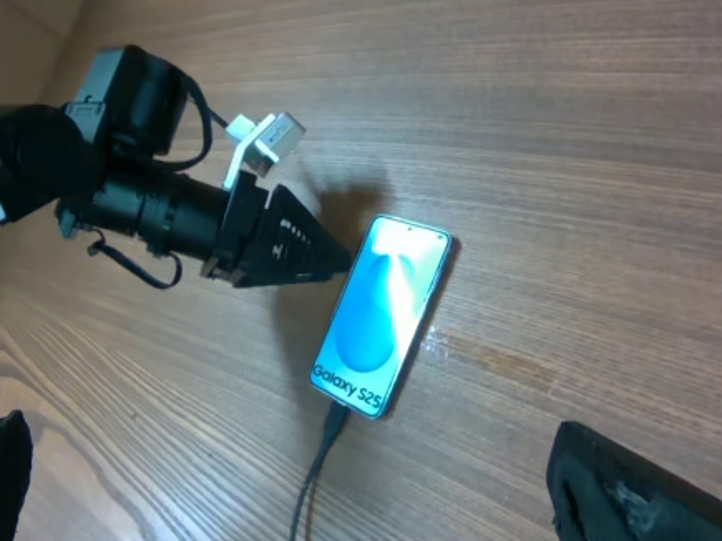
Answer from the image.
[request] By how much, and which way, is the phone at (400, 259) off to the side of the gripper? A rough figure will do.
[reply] Right: 82 mm
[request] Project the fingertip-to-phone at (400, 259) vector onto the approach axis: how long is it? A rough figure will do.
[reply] 298 mm
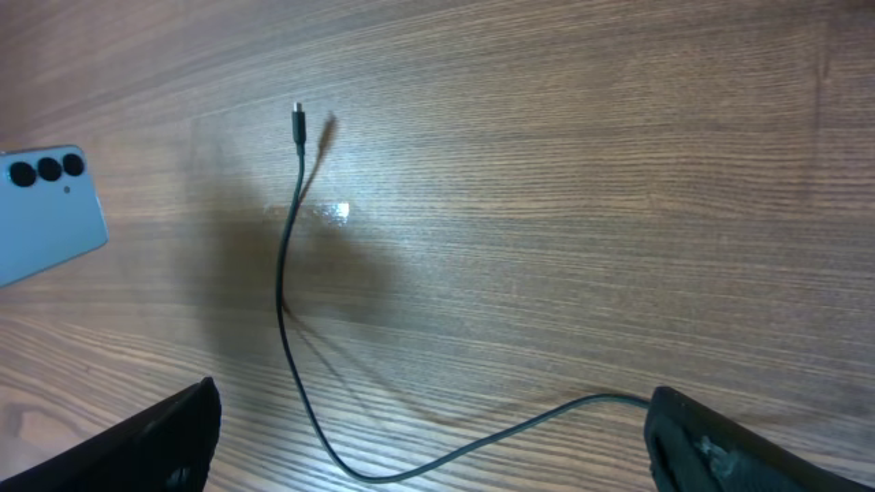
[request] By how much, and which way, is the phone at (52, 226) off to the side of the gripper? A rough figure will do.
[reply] Left: 234 mm
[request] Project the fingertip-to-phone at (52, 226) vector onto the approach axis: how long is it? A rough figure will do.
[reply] 175 mm
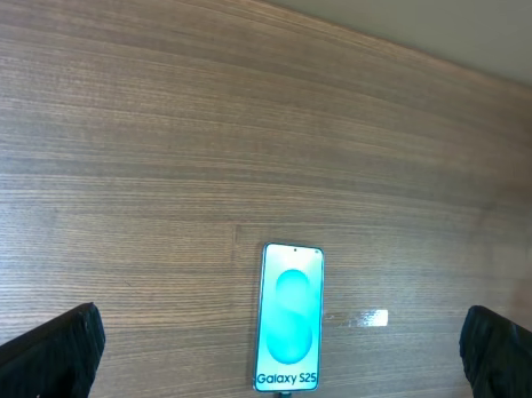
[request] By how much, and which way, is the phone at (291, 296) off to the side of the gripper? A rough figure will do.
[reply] Right: 4 mm
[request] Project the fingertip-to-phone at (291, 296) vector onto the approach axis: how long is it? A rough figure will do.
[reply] 229 mm
